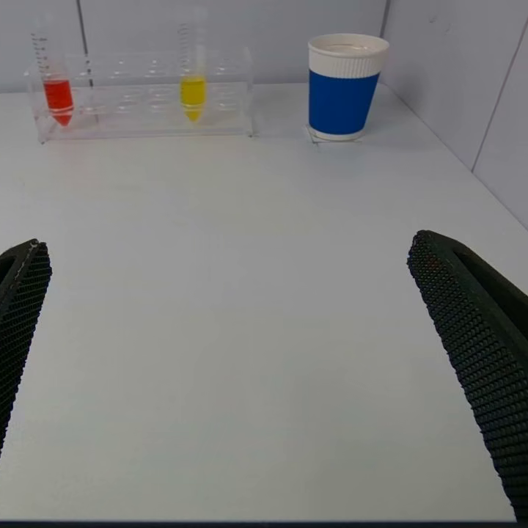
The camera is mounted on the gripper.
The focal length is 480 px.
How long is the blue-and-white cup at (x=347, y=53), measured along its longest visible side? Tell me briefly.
I'd say 0.107 metres.
